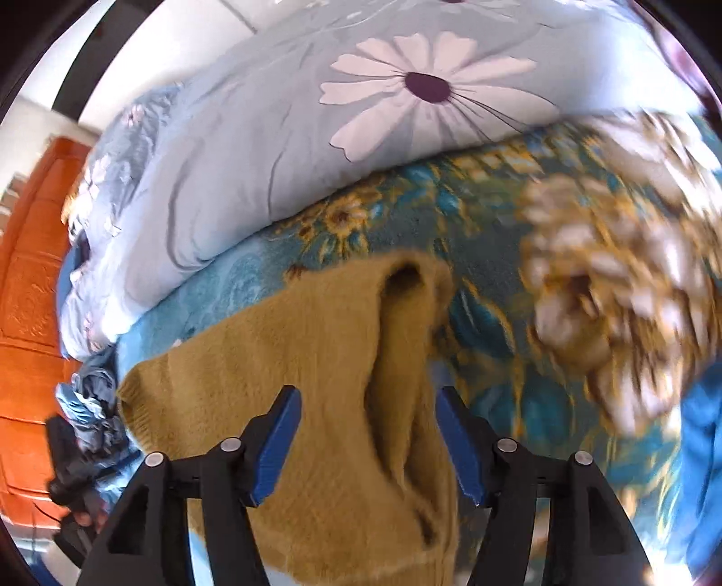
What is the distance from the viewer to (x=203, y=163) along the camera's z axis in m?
0.223

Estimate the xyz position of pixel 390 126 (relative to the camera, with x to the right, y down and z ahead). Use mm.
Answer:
(19, -141, 173)

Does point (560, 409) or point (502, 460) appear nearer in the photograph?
point (502, 460)

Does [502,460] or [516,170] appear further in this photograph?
[516,170]

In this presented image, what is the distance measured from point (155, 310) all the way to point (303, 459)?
1.165ft

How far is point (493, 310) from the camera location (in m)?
0.147

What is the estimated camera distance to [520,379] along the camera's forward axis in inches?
5.30

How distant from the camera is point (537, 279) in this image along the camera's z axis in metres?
0.138

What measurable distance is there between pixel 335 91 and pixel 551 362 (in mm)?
235

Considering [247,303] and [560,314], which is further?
[247,303]

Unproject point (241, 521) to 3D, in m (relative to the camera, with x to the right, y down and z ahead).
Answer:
(-0.029, 0.048, 0.046)

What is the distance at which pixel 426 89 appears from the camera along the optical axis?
14.9 centimetres

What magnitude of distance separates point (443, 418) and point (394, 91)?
0.206 m

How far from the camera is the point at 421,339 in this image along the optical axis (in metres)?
0.140

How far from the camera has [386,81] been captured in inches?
5.77

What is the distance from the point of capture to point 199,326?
26.7 centimetres

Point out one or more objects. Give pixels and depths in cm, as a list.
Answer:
- pale daisy-print duvet (316, 135): 18.0 cm
